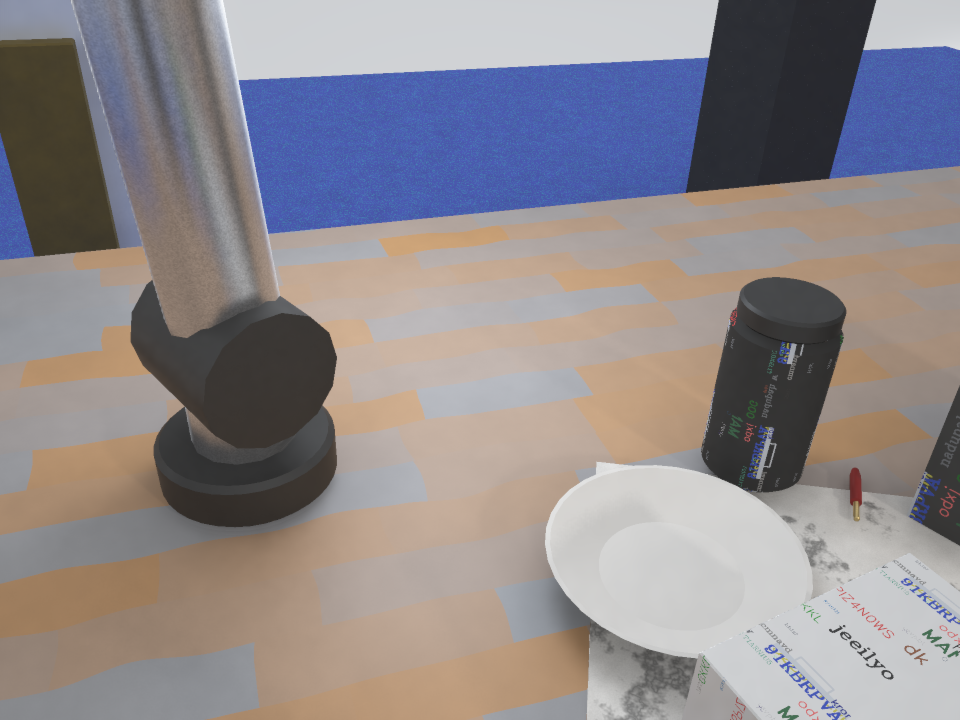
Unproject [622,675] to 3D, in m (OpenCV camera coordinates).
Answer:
(0.077, 0.171, 0.456)

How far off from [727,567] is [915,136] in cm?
407.4

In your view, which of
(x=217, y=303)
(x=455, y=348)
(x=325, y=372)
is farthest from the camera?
(x=455, y=348)

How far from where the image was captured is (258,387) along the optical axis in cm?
50.1

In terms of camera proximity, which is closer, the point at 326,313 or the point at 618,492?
the point at 618,492

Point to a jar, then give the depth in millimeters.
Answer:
[772, 382], 532 millimeters

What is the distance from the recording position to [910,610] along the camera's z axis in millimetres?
389

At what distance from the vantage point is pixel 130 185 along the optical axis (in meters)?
0.445

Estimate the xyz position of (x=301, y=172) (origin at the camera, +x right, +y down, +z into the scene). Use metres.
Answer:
(-0.697, -0.732, 3.293)

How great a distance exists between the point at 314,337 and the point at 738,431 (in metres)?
0.284

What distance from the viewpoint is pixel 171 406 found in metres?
0.652

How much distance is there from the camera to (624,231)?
961 mm

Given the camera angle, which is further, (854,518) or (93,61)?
(854,518)

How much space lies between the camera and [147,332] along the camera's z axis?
1.705 feet

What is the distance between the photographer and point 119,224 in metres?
1.970

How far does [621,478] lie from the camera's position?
0.562 meters

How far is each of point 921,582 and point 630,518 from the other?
0.186 meters

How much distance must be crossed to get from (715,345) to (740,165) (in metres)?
2.172
